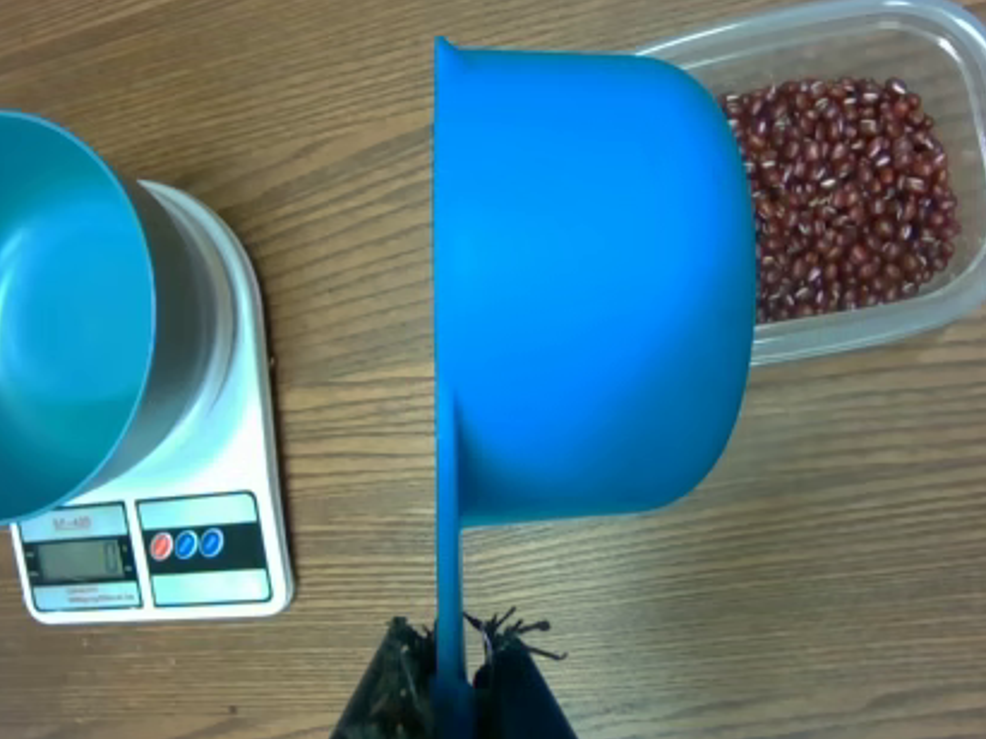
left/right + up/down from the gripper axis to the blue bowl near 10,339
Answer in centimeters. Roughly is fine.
left 23, then down 7
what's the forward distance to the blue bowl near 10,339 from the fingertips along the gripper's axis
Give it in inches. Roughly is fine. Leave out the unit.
11
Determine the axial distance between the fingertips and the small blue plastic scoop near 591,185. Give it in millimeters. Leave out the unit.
26
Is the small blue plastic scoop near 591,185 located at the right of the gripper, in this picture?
Yes.
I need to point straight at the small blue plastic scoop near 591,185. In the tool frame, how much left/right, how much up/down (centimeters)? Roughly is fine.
right 1, then up 5
